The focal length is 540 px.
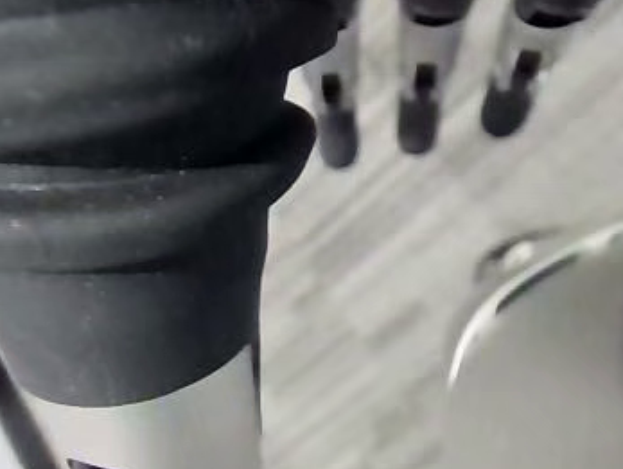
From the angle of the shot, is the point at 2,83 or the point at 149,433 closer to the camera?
the point at 2,83

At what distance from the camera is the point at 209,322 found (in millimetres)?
76

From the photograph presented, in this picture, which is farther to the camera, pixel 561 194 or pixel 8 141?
pixel 561 194

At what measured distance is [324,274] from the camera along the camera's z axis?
67.8 centimetres

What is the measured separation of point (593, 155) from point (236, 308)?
53.4cm

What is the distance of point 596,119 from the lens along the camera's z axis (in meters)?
0.514

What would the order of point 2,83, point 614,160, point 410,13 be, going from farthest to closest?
point 614,160
point 410,13
point 2,83

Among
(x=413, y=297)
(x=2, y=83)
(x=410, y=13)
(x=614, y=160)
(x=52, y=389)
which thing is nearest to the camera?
(x=2, y=83)

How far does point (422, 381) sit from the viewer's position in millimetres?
611

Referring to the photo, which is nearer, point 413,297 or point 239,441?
point 239,441

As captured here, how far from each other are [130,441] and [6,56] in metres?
0.057

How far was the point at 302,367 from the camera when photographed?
27.39 inches

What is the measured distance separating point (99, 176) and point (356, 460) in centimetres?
66.4

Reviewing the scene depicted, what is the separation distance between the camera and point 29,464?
90.5cm

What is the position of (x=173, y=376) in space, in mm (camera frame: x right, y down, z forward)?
(-19, 20, 79)

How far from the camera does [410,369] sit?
61.9 cm

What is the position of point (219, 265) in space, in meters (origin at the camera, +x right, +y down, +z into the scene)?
(-0.011, 0.004, 0.071)

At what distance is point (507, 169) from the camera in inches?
22.01

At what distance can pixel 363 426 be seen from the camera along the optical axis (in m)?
0.653

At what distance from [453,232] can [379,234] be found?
0.296 ft

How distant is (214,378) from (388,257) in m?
0.559

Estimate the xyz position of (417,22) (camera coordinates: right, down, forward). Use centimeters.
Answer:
(2.4, -4.8, 12.0)
